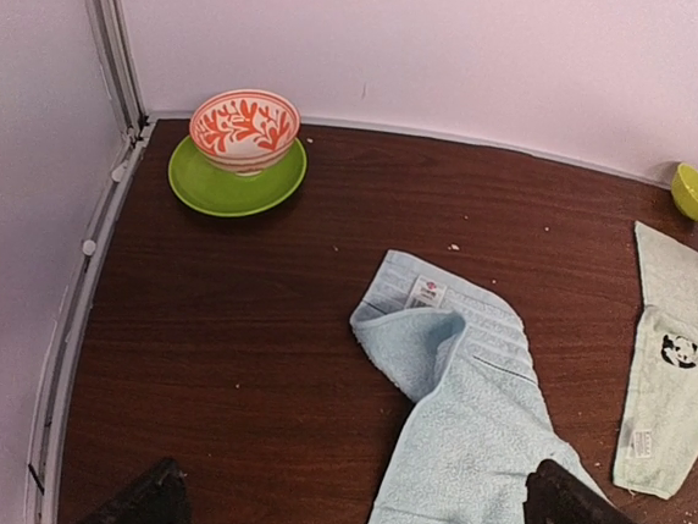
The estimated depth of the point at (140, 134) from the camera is 0.48 metres.
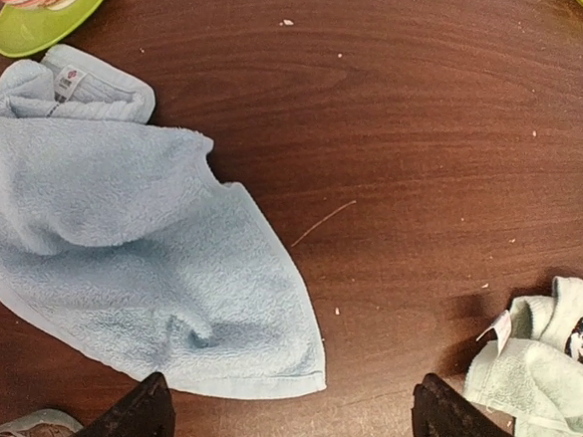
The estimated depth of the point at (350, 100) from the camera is 0.25 metres.
